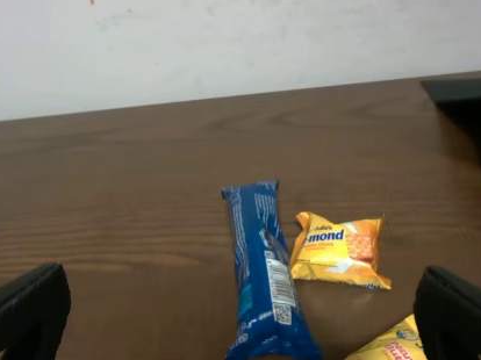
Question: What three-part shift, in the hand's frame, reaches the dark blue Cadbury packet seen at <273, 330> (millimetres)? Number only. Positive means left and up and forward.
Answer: (-21, -121, 83)

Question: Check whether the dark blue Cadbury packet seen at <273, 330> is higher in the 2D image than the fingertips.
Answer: no

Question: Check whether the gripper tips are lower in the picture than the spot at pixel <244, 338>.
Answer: no

